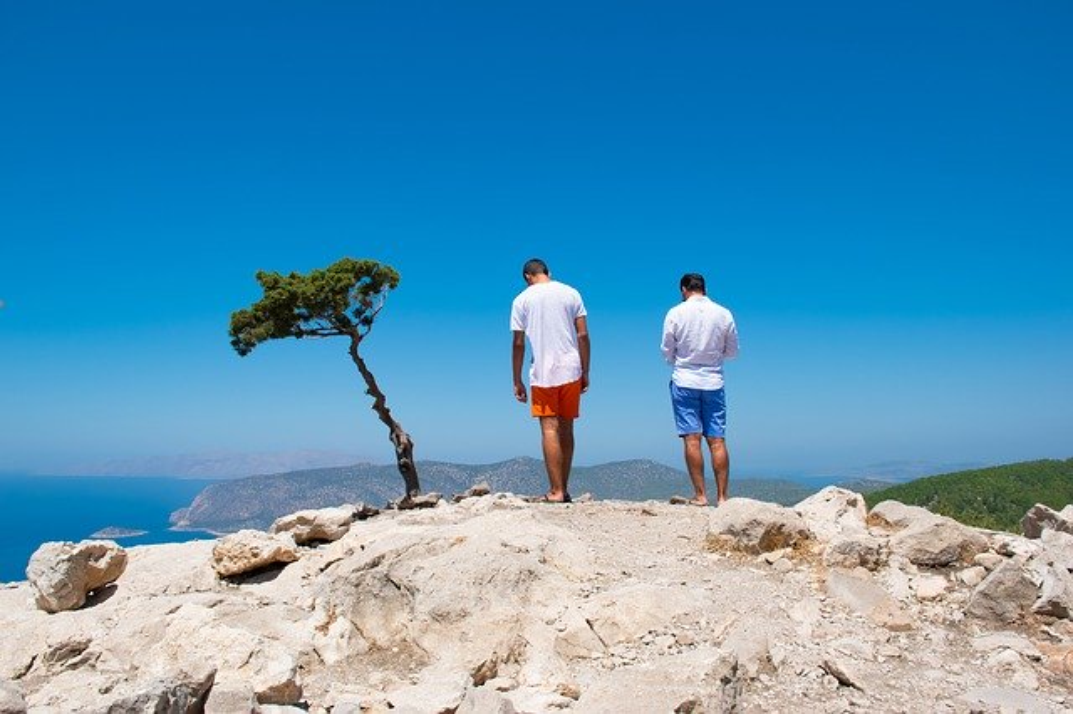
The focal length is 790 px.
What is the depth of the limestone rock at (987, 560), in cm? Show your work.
Endpoints: (973, 559), (1005, 559)
Actual span ≈ 33.5 cm
Span in pixels = 1005 − 973 = 32 px
Distance = focal length × actual span / span in pixels = 790 × 33.5 / 32 = 827.0 cm
